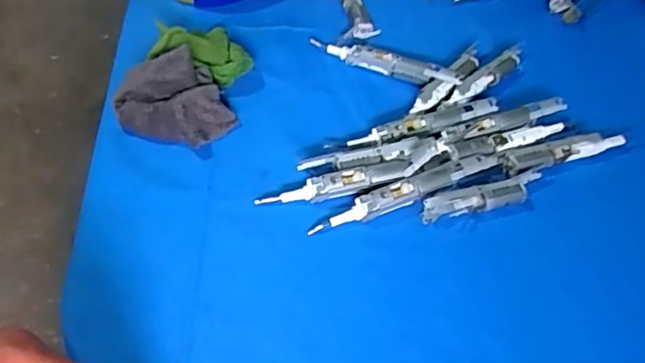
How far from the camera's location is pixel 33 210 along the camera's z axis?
1225mm

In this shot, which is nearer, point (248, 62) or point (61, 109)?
point (248, 62)

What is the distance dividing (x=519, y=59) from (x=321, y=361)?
342 millimetres

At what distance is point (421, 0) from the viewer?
627 mm

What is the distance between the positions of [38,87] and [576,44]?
1322mm

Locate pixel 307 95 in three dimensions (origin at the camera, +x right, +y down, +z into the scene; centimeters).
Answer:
(-1.4, -7.9, 53.6)

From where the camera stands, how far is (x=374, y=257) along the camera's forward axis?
1.382 feet

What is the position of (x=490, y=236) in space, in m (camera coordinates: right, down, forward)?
(0.127, 0.042, 0.440)

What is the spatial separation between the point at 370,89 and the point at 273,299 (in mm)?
229

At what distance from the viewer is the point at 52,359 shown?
0.30 m

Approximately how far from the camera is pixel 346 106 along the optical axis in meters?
0.52

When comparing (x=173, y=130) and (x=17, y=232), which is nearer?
(x=173, y=130)

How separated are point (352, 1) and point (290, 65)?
10.6 centimetres

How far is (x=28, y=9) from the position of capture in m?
1.67

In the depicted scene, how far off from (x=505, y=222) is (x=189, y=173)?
0.822ft

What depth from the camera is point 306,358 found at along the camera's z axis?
0.38m

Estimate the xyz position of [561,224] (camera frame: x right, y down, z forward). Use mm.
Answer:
(186, 34, 453)

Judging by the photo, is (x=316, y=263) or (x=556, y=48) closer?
(x=316, y=263)

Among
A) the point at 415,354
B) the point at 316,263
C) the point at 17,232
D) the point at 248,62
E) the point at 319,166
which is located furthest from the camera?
the point at 17,232

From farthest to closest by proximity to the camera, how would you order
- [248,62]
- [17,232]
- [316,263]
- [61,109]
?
1. [61,109]
2. [17,232]
3. [248,62]
4. [316,263]

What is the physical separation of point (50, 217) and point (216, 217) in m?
0.92

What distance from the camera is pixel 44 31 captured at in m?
1.61

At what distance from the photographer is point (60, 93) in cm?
146.2
